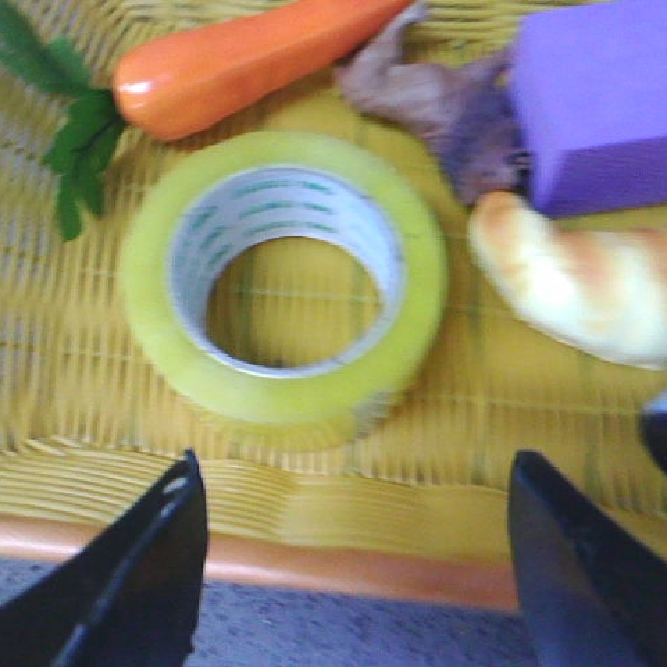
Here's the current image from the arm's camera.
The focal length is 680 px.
Reading this photo left to right like a line of text, which comes first, the purple block at [621, 111] or the yellow tape roll at [254, 188]? -> The yellow tape roll
Does hugging the right side of the frame give more or less clearance from the yellow basket at [42, 420] than hugging the left side? -> More
